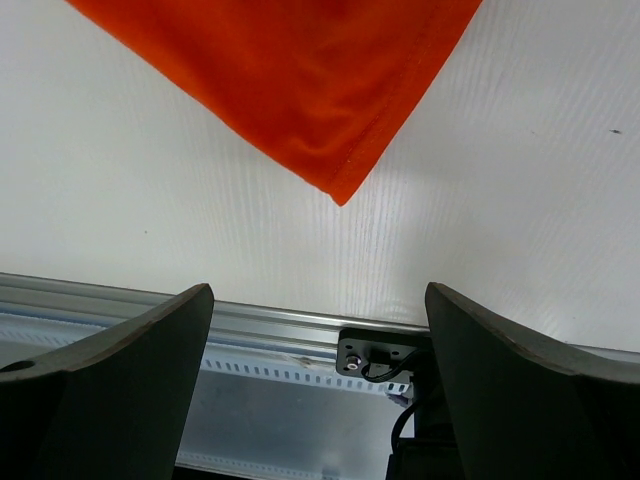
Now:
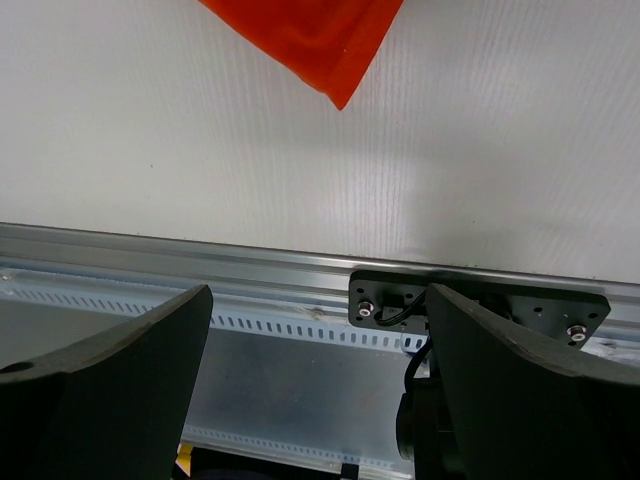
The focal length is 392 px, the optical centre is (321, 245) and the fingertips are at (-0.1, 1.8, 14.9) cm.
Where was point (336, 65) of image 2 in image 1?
[339, 171]
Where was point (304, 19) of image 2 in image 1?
[309, 133]
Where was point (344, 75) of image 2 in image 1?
[347, 178]
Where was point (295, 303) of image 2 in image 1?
[283, 352]
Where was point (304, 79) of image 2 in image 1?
[308, 181]
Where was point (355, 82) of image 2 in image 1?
[357, 186]
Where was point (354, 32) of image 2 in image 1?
[358, 146]
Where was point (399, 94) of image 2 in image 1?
[396, 191]
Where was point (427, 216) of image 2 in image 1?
[416, 287]
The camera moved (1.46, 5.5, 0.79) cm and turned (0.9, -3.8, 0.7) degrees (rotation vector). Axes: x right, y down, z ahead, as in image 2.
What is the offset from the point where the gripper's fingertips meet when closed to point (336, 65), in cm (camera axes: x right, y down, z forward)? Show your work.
In image 1: (339, 171)
Lens distortion: small
With the camera's turn undone = (339, 171) rotated by (-0.9, 3.8, -0.7) degrees = (364, 177)
Disparity in y = 177 - 65 = 112 px
Pixels from centre = 177 - 245 = -68 px
Depth = (focal length · move down - pixels from centre · move ahead) / disparity = (392 · 5.5 - (-68) · 0.79) / 112 = (2156 - (-53.72)) / 112 = 2209.72 / 112 = 19.7 cm
Right of the camera = (x - centre x) · depth / focal length = (336 - 321) · 19.7 / 392 = 0.8 cm
Down from the camera = (y - centre y) · depth / focal length = (65 - 245) · 19.7 / 392 = -9.0 cm
From the fingertips = (right, down, depth) - fingertips = (0.8, -9.0, 19.7) - (-0.1, 1.8, 14.9) = (0.9, -10.8, 4.8) cm
Between the fingers? no
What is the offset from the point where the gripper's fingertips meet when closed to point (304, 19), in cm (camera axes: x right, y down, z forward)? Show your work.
In image 1: (309, 133)
Lens distortion: small
With the camera's turn undone = (309, 133) rotated by (-0.9, 3.8, -0.7) degrees = (334, 140)
Disparity in y = 140 - 19 = 121 px
Pixels from centre = 140 - 245 = -105 px
Depth = (focal length · move down - pixels from centre · move ahead) / disparity = (392 · 5.5 - (-105) · 0.79) / 121 = (2156 - (-82.95)) / 121 = 2238.95 / 121 = 18.5 cm
Right of the camera = (x - centre x) · depth / focal length = (304 - 321) · 18.5 / 392 = -0.8 cm
Down from the camera = (y - centre y) · depth / focal length = (19 - 245) · 18.5 / 392 = -10.7 cm
From the fingertips = (right, down, depth) - fingertips = (-0.8, -10.7, 18.5) - (-0.1, 1.8, 14.9) = (-0.7, -12.5, 3.6) cm
Between the fingers? no
